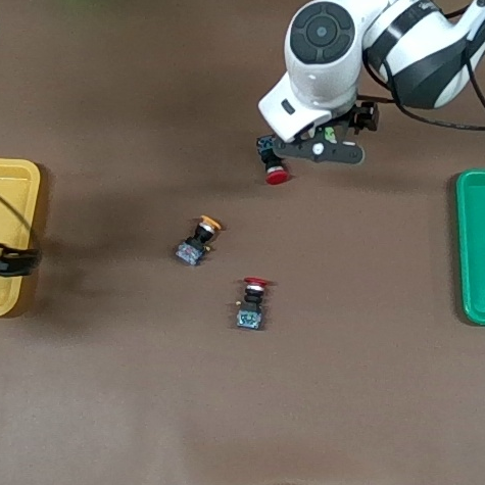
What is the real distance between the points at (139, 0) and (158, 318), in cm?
60.4
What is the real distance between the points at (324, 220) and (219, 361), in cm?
28.3
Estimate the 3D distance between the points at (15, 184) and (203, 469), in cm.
56.1
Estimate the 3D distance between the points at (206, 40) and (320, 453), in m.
0.736
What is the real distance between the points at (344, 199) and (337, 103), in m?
0.330
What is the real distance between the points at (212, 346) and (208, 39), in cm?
55.6
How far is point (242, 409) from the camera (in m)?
1.008
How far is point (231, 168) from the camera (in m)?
1.141
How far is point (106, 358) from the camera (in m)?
1.039
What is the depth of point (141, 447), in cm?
99.0
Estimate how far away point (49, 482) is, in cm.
97.9
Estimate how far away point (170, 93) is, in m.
1.196
